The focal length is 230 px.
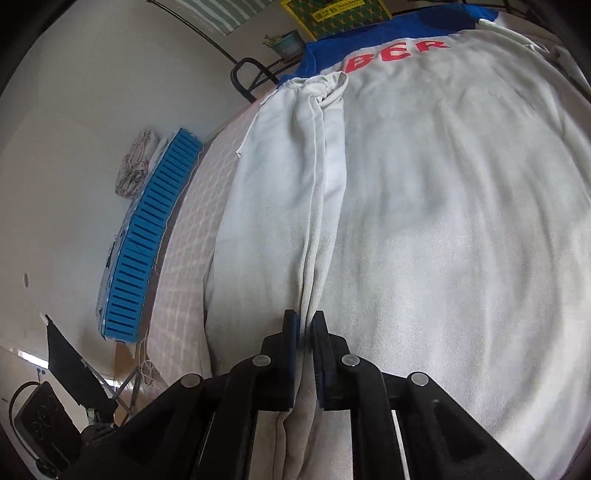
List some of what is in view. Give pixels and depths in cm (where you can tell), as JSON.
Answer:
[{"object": "folded sleeve", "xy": [317, 167]}, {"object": "jacket", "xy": [461, 222], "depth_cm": 10.8}, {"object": "blue slatted crate", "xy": [148, 240], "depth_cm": 142.2}]

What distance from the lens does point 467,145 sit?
0.116 m

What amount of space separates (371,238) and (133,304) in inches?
66.48

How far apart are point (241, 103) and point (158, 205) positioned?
1.012 m

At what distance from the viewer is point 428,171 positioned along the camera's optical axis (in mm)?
132

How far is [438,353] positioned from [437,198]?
3.64 inches

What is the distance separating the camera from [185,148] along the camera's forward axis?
1659mm

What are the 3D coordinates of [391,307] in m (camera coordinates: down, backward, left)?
(0.029, -0.118, -0.052)

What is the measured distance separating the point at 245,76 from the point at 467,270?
1699mm

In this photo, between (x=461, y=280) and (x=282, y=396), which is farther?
(x=461, y=280)

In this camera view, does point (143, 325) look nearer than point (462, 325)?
No

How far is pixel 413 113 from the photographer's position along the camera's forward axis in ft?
0.522

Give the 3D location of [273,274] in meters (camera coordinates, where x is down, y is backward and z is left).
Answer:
(0.012, -0.148, 0.016)

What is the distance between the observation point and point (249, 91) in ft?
2.820

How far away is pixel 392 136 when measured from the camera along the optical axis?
0.165 meters

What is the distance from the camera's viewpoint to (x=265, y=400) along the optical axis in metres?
0.063

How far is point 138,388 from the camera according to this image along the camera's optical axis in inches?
41.20

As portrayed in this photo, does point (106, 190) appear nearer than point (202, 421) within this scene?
No
